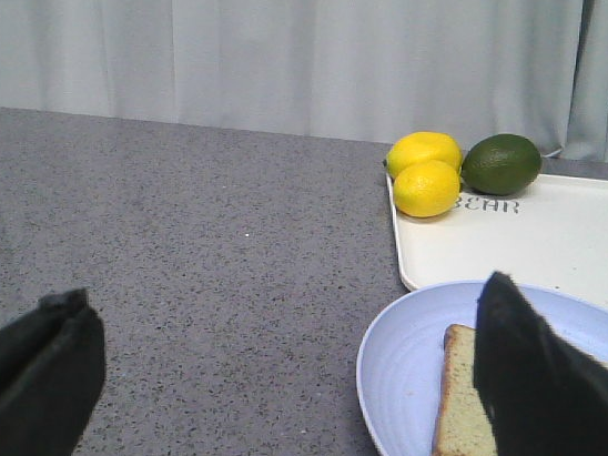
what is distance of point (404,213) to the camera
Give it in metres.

Approximately 0.562 metres

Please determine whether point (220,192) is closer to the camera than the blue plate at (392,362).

No

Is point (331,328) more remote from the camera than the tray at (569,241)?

No

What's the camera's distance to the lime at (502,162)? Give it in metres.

Approximately 0.583 metres

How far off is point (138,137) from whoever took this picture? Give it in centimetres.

Approximately 70.6 centimetres

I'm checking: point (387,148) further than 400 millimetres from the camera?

Yes

